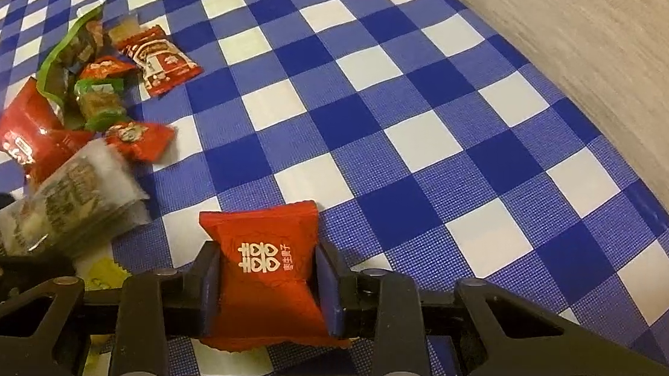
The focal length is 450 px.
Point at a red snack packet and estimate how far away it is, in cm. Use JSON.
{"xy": [268, 306], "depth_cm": 11.7}
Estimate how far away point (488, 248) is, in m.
0.158
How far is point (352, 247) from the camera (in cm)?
17.3
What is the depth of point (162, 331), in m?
0.071
